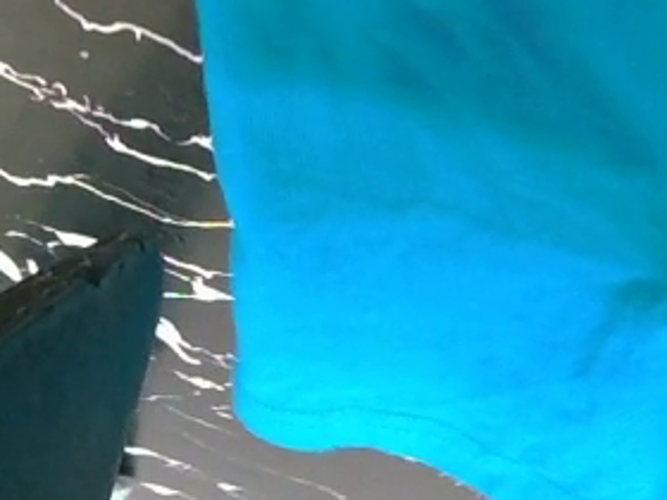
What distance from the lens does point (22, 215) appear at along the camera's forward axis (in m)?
0.23

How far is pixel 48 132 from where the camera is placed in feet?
0.63

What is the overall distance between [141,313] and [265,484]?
0.20 m

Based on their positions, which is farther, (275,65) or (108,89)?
(108,89)

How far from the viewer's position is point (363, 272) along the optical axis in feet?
0.57

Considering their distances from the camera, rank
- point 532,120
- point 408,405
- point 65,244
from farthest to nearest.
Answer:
point 65,244
point 408,405
point 532,120

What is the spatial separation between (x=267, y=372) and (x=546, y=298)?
74 mm

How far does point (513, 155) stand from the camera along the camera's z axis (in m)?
0.14

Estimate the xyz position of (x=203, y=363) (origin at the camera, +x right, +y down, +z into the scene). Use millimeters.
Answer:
(-34, 30, 262)

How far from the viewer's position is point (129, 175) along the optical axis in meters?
0.19

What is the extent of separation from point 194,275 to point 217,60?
0.08 meters

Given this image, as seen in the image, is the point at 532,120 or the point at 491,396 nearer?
the point at 532,120

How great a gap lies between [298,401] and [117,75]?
91 millimetres

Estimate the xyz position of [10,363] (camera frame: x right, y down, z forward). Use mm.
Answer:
(-33, 11, 102)

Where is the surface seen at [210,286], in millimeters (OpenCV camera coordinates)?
(-28, 8, 222)

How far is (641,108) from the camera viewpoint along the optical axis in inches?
4.91

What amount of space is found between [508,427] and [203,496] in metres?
0.20

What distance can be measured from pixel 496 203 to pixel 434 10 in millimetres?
39

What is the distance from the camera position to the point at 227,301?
0.23 m

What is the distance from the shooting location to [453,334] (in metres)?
0.18

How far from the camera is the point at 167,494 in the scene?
386 millimetres

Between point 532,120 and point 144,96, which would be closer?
point 532,120

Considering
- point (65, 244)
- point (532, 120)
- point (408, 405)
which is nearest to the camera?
point (532, 120)
